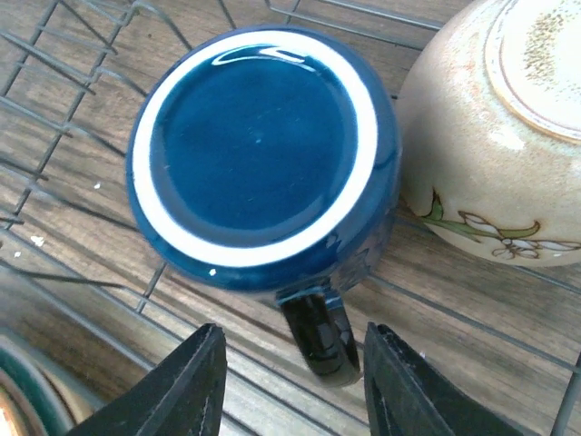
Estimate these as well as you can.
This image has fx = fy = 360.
Does hugging the left side of the frame give less or more clearance from the dish rack at (34, 61) than hugging the right side?
a: more b: less
b
Which way should a virtual pan shift the view, right or left, so that the dish rack at (34, 61) drifts toward the centre?
a: left b: right
a
